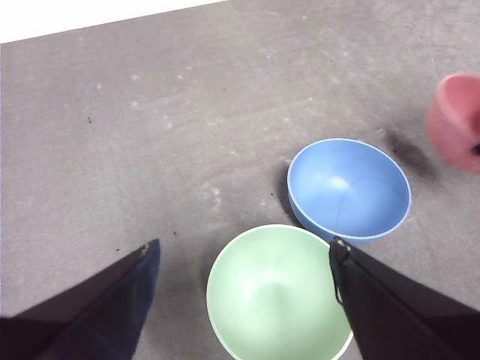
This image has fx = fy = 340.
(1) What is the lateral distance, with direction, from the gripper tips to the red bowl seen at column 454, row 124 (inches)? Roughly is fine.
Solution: right 10 inches
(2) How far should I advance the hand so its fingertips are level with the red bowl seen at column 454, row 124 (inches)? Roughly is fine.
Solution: 11 inches
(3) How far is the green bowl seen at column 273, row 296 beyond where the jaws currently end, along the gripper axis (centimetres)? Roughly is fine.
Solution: 21 centimetres
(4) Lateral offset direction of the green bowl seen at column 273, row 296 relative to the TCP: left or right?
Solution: right
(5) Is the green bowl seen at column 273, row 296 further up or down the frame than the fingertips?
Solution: down
